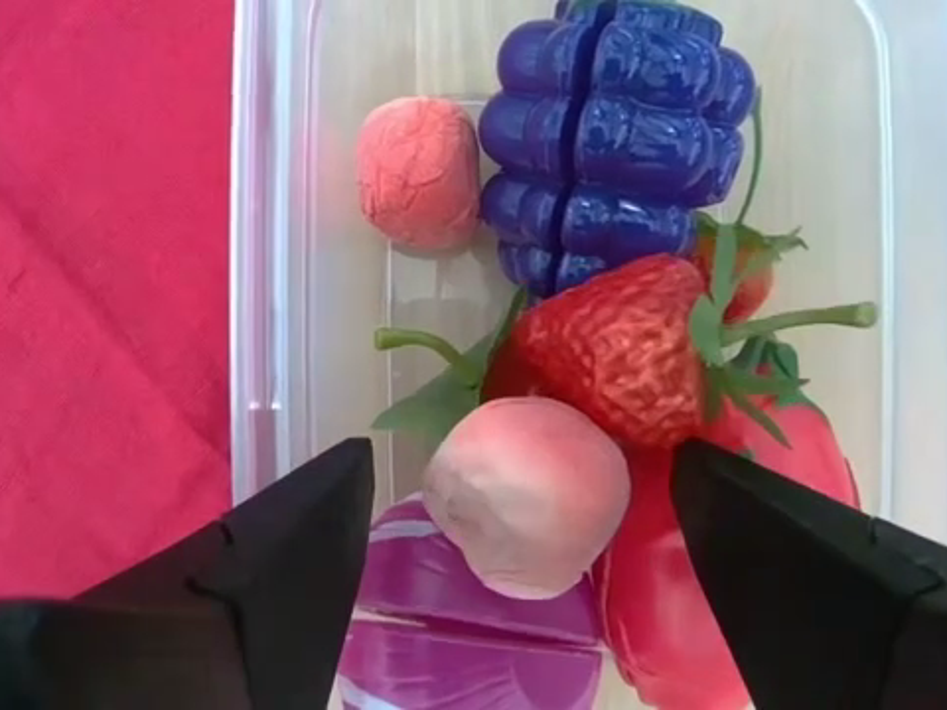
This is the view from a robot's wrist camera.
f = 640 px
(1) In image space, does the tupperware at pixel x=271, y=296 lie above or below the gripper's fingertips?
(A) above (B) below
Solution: A
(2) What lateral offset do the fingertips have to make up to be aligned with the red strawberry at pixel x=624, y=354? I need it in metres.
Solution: Right by 0.014 metres.
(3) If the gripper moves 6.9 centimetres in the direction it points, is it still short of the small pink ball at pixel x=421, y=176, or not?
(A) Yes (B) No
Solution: B
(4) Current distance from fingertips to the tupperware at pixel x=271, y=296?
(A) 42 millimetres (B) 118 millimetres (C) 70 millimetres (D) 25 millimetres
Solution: C
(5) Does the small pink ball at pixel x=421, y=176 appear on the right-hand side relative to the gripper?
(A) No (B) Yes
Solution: A
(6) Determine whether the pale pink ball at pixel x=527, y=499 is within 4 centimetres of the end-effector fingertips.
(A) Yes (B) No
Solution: A
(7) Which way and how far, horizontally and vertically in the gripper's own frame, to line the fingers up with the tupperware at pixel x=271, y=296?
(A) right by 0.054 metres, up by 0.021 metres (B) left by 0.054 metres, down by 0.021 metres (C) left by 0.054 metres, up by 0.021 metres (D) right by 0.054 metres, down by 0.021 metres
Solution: C
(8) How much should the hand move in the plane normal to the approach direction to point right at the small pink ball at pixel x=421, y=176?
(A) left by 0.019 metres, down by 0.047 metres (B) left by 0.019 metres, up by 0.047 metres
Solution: B
